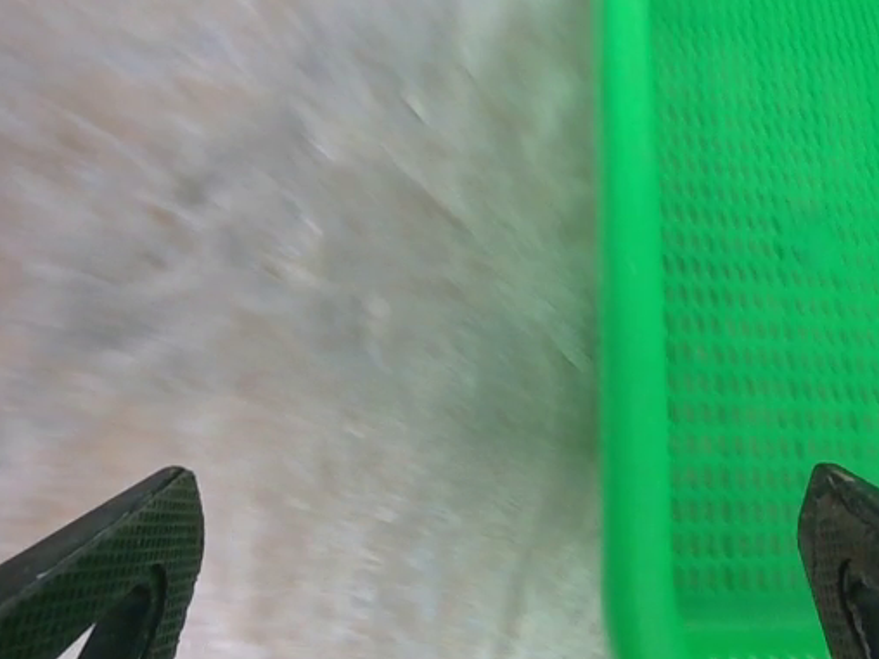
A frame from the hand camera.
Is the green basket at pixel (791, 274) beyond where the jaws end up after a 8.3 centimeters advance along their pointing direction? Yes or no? yes
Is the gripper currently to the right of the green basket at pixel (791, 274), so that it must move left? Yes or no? no
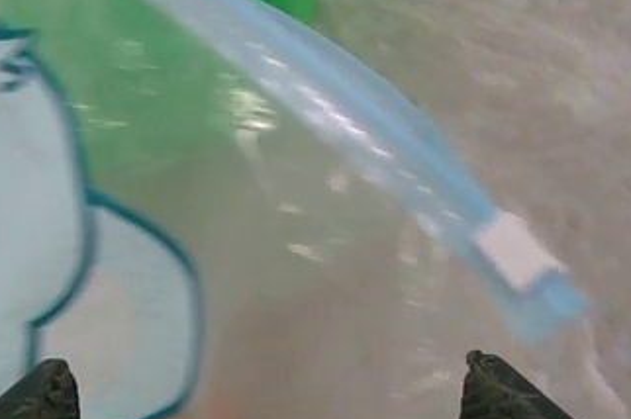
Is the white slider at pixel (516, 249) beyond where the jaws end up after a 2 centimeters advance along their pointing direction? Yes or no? yes
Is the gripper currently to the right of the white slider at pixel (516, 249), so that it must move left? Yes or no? no
